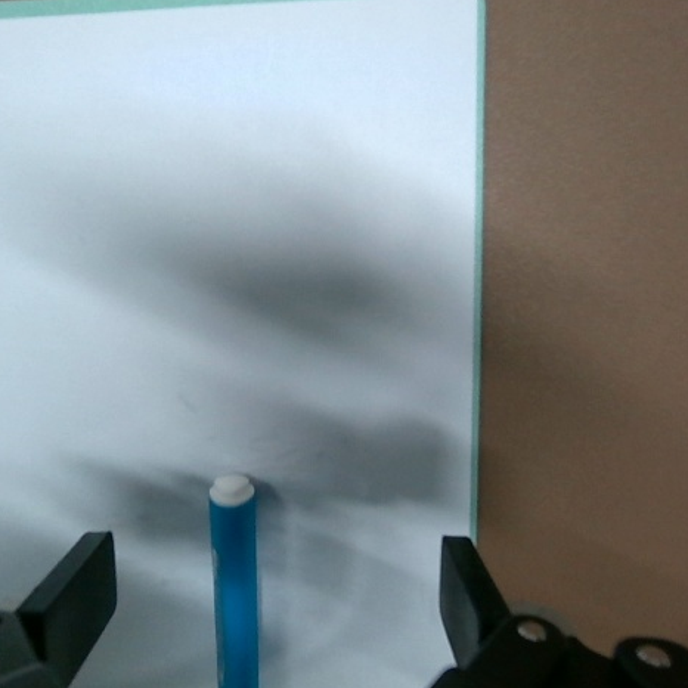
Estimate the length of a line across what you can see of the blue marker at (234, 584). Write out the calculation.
Physical span ≈ 1.5 cm
Edges: (212, 585), (256, 584)
Span in the image = √((256 - 212)² + (585 - 584)²) = 44 px
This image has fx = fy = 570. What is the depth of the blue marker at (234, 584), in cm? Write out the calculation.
Distance from the camera = focal length · physical span / span in the image = 570 · 1.5 / 44 = 19.4 cm
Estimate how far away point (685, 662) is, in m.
0.095
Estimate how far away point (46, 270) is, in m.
0.183
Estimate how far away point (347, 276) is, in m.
0.183
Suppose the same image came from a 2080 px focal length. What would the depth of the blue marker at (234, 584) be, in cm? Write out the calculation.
Distance from the camera = focal length · physical span / span in the image = 2080 · 1.5 / 44 = 70.9 cm
